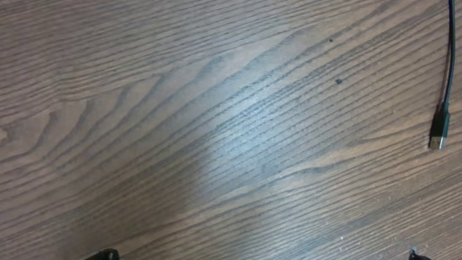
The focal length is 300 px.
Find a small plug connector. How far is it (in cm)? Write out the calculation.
Location: (439, 130)
Edges: (436, 148), (443, 103)
Size in the image = √((443 − 436)² + (148 − 103)²) = 46 px
Physical size ≈ 4.9 cm
Depth = focal length × physical size / size in the image = 300 × 4.9 / 46 = 32.0 cm
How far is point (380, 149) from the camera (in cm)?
29.9
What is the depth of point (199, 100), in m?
0.264
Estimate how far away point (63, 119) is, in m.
0.244
